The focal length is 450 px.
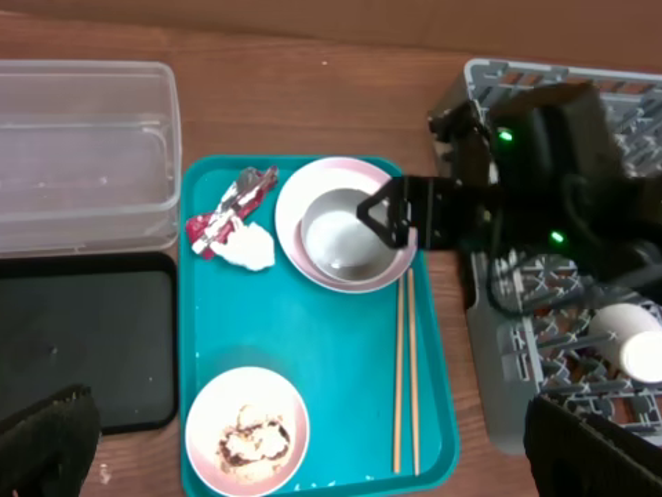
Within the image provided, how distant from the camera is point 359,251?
0.57 m

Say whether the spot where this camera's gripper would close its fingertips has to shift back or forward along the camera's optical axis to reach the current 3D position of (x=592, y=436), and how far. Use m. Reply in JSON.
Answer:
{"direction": "back", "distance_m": 0.019}

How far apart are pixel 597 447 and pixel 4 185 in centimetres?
62.1

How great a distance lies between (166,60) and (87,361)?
1.384 ft

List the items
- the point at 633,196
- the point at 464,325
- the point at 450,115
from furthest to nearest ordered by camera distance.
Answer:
1. the point at 464,325
2. the point at 450,115
3. the point at 633,196

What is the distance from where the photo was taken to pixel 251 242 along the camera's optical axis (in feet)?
1.72

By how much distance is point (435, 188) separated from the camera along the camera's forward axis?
1.285 ft

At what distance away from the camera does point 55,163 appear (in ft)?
1.75

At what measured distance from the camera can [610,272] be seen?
11.42 inches

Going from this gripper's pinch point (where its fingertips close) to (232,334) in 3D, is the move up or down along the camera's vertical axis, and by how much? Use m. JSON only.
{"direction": "down", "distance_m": 0.065}

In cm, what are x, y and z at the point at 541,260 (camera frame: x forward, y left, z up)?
(61.1, -28.2, -1.6)

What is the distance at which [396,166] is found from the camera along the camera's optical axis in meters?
0.62

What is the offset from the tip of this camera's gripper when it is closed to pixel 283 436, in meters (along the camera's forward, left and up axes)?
(0.355, 0.044, -0.156)

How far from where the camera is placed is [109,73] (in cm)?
49.3

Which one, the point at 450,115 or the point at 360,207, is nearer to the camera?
the point at 450,115

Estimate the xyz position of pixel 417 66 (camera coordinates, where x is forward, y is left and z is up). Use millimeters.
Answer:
(725, -138, 292)

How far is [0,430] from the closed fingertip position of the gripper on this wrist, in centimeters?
5.5

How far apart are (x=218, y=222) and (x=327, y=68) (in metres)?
0.32

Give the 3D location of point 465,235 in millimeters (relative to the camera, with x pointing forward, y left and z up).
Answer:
(394, -116, 11)

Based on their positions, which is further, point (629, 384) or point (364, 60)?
point (364, 60)

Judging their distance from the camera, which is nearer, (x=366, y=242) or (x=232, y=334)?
(x=232, y=334)

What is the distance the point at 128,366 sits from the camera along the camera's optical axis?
472mm

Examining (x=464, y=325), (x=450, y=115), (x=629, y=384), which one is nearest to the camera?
(x=450, y=115)

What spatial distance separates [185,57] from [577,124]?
1.772ft

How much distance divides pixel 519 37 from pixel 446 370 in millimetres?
557

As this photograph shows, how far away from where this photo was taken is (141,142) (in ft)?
1.86

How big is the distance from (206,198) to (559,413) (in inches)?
20.67
